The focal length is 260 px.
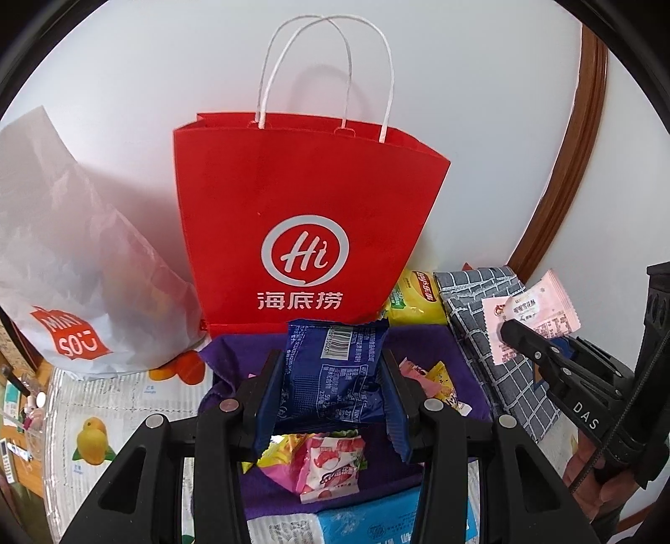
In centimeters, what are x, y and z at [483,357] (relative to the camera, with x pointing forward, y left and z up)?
(31.2, -21.8, -9.6)

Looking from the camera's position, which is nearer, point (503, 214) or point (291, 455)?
point (291, 455)

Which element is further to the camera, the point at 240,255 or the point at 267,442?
the point at 240,255

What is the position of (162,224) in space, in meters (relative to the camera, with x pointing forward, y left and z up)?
(0.285, 0.225, 0.088)

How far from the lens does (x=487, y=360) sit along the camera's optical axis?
309 mm

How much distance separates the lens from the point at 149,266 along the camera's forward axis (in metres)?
0.226

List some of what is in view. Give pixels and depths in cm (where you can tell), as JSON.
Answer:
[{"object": "blue tissue pack", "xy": [368, 519]}, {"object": "red paper bag", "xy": [305, 218], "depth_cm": 21.3}, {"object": "pink packet", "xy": [529, 316], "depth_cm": 14.5}, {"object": "purple cloth", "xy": [418, 347], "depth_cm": 35.8}, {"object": "dark blue snack packet", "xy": [333, 372], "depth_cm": 10.6}, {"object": "white plastic bag", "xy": [62, 268]}]

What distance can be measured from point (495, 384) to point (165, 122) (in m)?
0.536

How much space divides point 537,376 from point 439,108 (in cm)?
47.6

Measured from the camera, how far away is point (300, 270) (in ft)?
0.833

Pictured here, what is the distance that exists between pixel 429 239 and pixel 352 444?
0.363 meters

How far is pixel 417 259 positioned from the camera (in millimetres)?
462

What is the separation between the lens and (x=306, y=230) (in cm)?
22.3

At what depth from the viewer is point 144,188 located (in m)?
0.242

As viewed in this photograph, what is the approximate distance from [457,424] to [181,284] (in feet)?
1.033

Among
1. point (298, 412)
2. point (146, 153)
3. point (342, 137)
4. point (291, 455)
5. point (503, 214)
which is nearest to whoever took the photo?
point (298, 412)

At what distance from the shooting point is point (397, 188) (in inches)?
8.06

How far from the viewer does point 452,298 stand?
371mm
